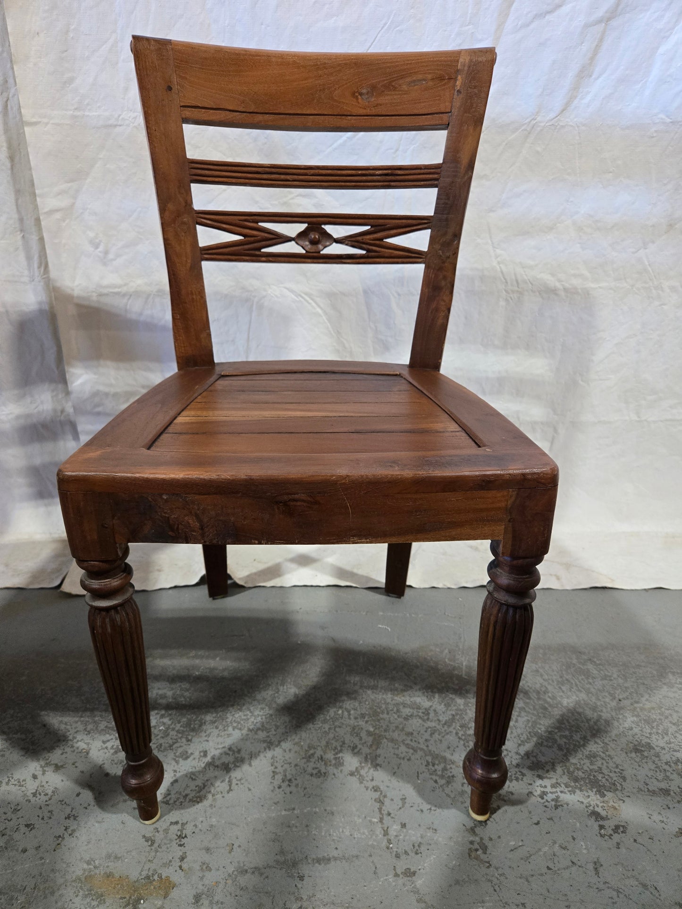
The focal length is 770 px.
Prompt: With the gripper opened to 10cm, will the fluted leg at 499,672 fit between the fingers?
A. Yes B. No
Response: A

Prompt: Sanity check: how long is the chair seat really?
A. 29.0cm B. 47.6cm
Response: B

